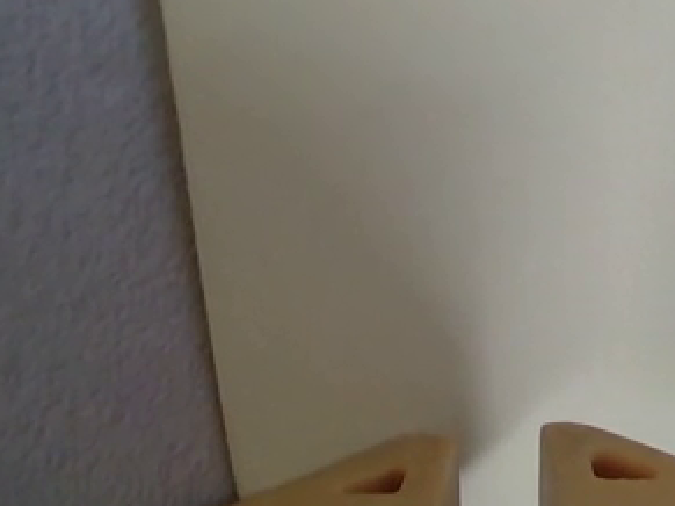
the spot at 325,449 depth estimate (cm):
8.6
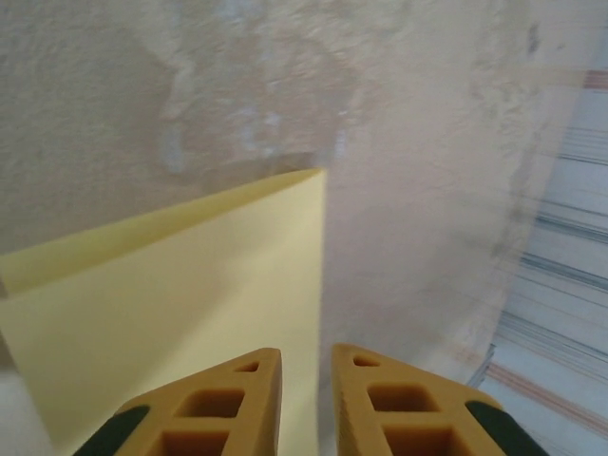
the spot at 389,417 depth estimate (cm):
5.9
